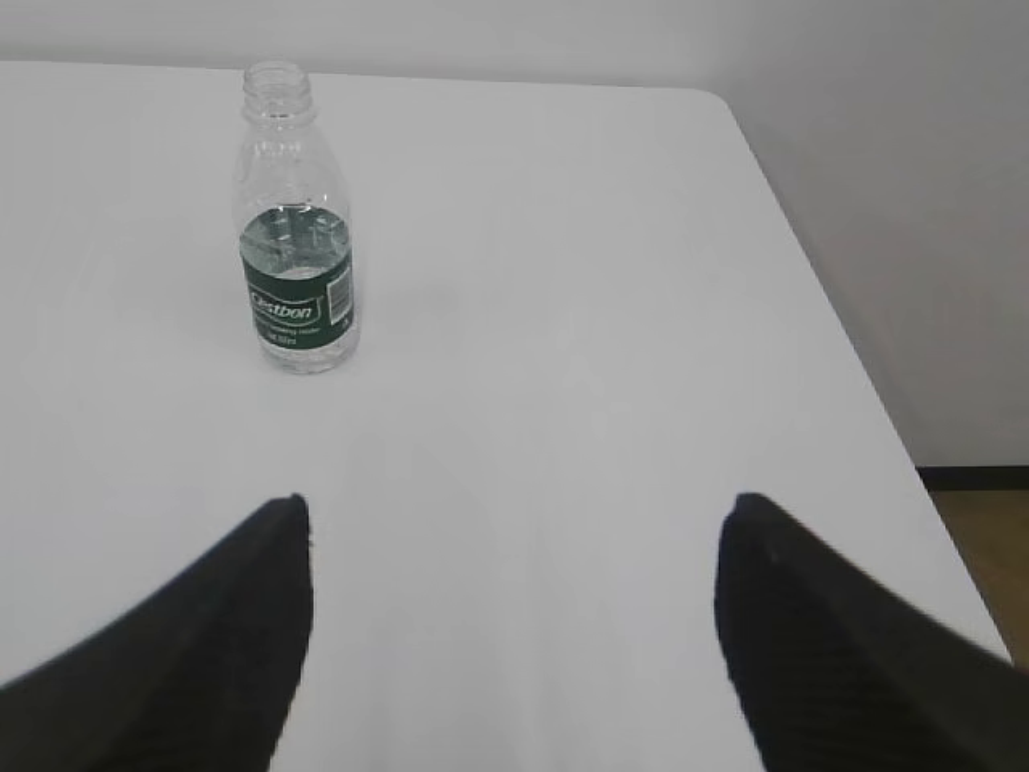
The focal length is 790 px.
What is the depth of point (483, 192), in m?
0.583
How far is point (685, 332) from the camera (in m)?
0.500
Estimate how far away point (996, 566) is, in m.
1.299
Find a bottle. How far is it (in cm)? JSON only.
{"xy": [291, 205], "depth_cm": 38.1}
